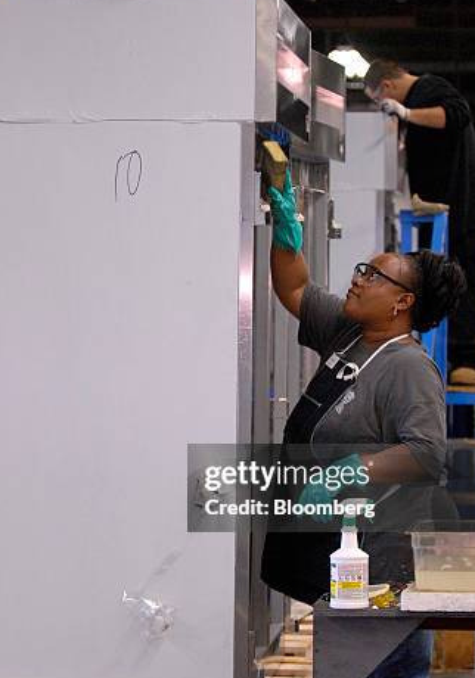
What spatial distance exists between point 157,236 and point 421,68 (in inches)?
522

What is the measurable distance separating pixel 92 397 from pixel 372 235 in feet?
18.8

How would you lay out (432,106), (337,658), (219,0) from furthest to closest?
(432,106) > (219,0) > (337,658)

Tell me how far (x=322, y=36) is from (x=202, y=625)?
1119 cm

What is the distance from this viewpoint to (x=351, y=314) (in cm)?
519

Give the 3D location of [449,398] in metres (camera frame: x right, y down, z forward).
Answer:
(1.15, 0.33, 8.16)

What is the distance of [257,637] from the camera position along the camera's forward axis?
5.57 meters

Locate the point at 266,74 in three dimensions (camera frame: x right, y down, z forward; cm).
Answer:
(10, -91, 514)

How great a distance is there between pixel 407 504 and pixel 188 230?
47.0 inches

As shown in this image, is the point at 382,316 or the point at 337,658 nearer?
the point at 337,658

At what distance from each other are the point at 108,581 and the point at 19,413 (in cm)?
66

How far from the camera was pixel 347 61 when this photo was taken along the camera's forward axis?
11605mm

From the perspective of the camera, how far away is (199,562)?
510 centimetres

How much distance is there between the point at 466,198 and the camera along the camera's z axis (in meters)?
8.31

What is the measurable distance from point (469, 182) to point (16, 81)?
3.77 metres

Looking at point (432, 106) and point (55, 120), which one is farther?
point (432, 106)

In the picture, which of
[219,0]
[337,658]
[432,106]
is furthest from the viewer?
[432,106]

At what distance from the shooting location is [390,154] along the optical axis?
432 inches

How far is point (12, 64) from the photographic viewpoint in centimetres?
517

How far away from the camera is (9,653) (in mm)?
5210

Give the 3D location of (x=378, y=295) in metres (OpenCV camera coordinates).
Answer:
(0.48, -0.15, 5.14)

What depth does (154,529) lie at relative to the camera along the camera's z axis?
513cm

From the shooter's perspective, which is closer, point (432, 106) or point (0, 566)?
point (0, 566)
